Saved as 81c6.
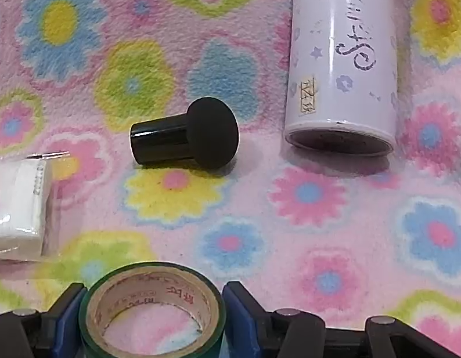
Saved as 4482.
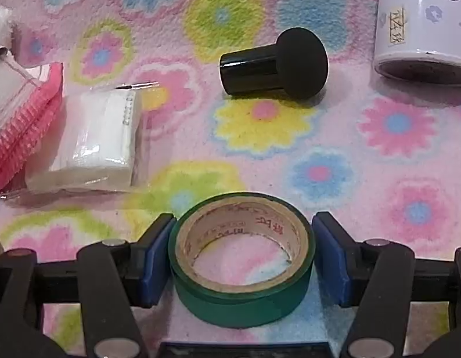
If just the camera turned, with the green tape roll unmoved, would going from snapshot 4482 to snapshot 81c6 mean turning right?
Yes.
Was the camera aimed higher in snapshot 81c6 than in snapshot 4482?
Yes.
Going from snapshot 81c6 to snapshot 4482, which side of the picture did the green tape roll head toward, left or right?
Right.
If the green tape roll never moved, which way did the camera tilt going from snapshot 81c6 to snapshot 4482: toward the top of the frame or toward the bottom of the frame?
Toward the bottom of the frame.
